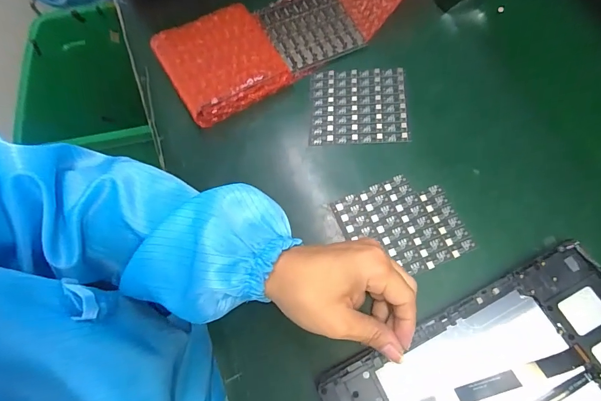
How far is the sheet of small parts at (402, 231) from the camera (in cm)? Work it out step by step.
Edge pixels: (342, 238), (445, 194)
Physical size: about 10.2 cm
Apparent size = sqrt((445 - 342)^2 + (238 - 194)^2) = 112 px
Focal length: about 360 px
Depth = focal length * physical size / apparent size = 360 * 10.2 / 112 = 32.8 cm
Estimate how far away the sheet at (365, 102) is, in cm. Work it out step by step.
Edge pixels: (310, 106), (407, 106)
Physical size: about 10.0 cm
Apparent size = 407 - 310 = 97 px
Depth = focal length * physical size / apparent size = 360 * 10.0 / 97 = 37.1 cm
